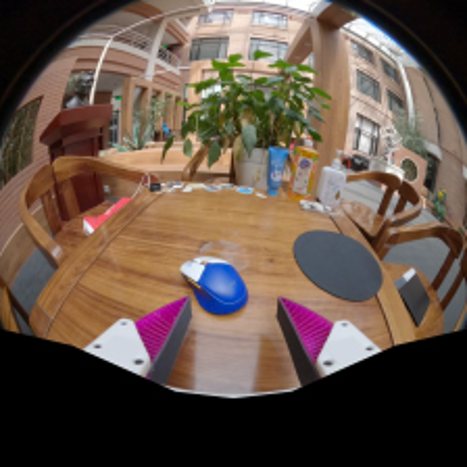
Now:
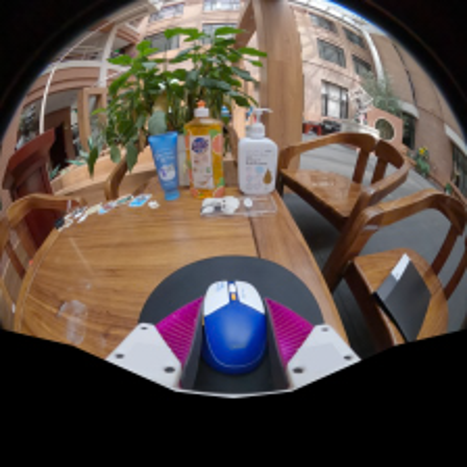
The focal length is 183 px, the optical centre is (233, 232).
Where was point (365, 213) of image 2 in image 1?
[388, 231]
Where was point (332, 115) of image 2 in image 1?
[362, 150]
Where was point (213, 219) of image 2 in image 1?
[309, 212]
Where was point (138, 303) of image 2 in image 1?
[287, 245]
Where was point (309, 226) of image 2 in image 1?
hidden
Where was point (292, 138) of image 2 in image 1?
hidden
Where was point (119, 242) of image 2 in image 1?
[248, 212]
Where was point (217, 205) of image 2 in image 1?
[311, 205]
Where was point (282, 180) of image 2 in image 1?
hidden
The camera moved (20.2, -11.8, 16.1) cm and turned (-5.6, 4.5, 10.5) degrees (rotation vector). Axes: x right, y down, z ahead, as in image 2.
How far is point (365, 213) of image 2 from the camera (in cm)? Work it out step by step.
Match in image 1: (388, 231)
Lens distortion: too large to triangulate
Depth by eye ≈ 41.0 cm
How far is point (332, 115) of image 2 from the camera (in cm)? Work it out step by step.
Match in image 1: (362, 150)
Lens distortion: too large to triangulate
Depth by eye ≈ 490.5 cm
